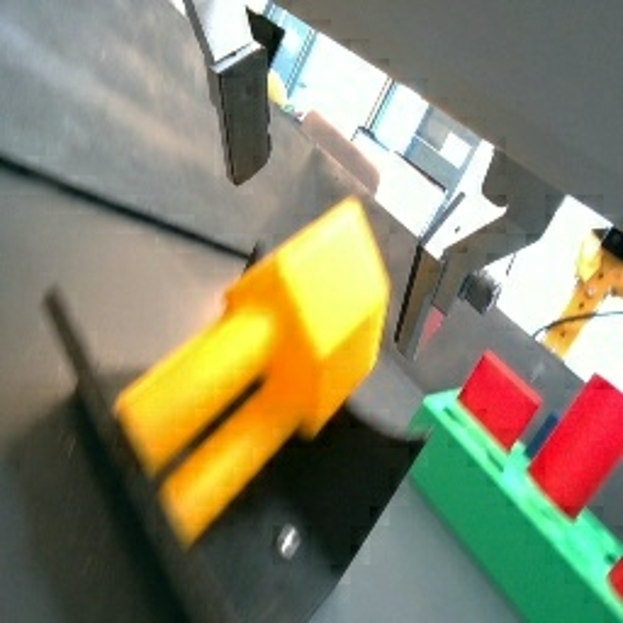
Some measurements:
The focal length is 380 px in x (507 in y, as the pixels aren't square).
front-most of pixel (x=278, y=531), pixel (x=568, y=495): Pixel (x=278, y=531)
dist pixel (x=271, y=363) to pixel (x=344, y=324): 2.9 cm
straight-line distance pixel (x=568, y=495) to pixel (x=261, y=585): 33.0 cm
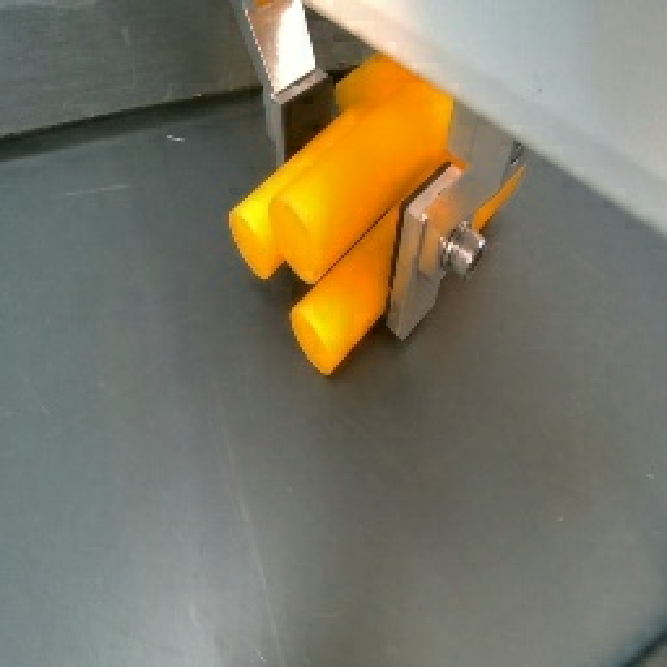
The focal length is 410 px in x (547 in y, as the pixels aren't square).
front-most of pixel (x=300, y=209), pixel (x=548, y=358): Pixel (x=300, y=209)
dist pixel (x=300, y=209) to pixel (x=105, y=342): 7.7 cm
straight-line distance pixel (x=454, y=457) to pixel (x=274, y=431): 5.4 cm
